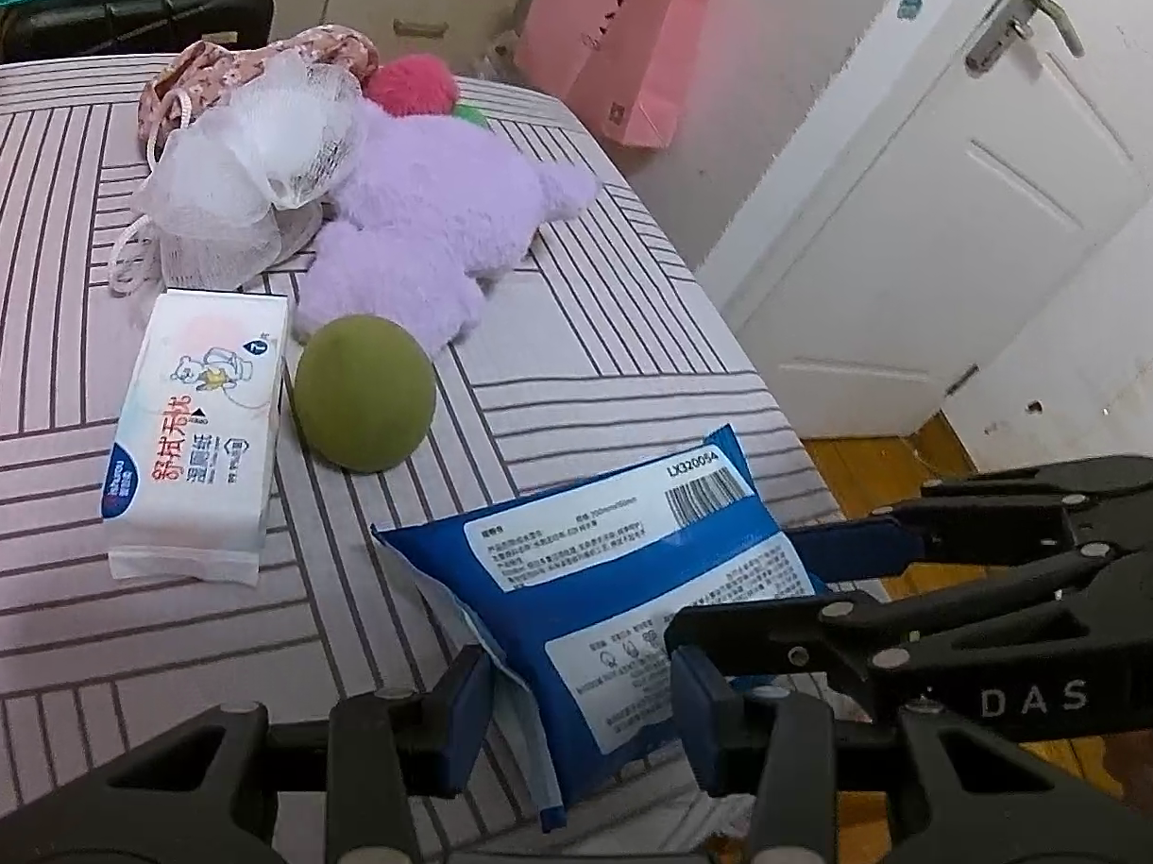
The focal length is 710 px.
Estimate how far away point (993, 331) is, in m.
1.31
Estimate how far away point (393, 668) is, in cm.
17.2
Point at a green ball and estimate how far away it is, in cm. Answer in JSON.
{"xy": [364, 393], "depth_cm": 17.7}
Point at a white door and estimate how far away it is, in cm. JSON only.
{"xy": [992, 196], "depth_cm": 89.6}
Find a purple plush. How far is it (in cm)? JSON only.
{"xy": [428, 227], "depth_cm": 21.7}
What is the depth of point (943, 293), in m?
1.11
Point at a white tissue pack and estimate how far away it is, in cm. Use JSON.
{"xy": [190, 442], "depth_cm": 15.6}
